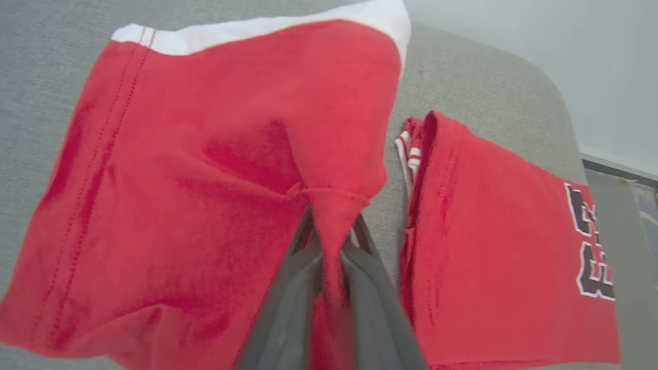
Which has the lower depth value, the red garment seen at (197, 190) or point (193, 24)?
The red garment seen at (197, 190).
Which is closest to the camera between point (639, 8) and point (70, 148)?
Point (70, 148).
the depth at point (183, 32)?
21.2 cm.
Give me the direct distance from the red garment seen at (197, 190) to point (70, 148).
8.0 cm.
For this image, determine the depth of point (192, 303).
15.9 cm.
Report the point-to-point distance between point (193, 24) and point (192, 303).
20.7 cm.
